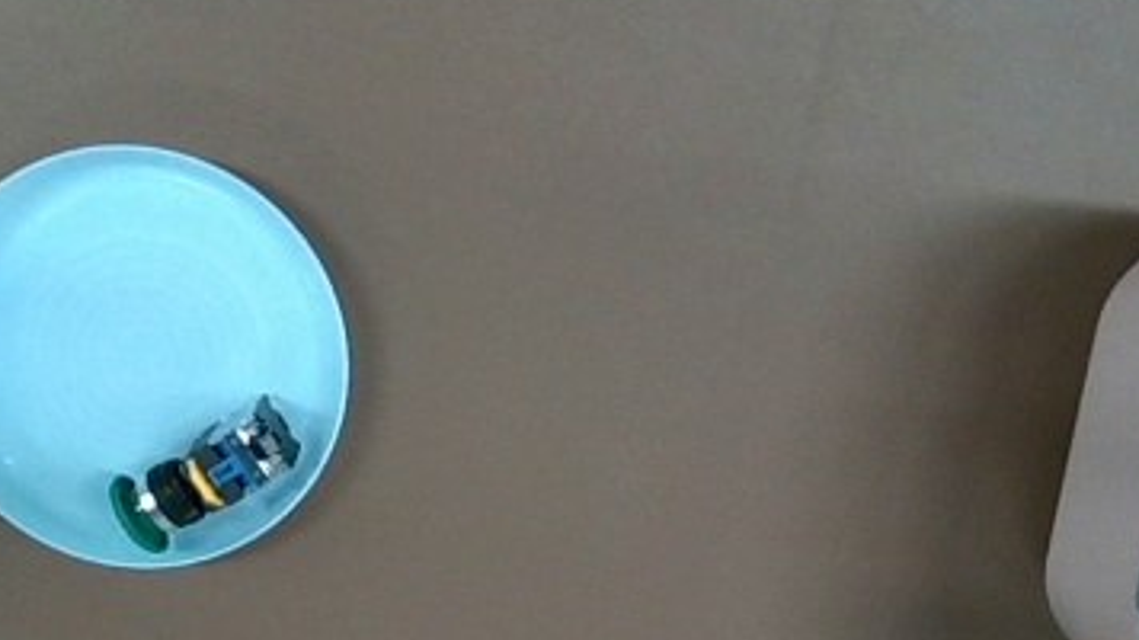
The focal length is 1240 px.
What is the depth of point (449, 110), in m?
0.522
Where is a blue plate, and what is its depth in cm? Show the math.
Location: (81, 334)
Edges: (134, 145), (134, 568)
Size in pixels = 568 - 145 = 423 px
Physical size ~ 18.4 cm
Depth = focal length * physical size / size in pixels = 1240 * 18.4 / 423 = 53.9 cm
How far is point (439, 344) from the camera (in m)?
0.547
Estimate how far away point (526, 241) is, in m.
0.536
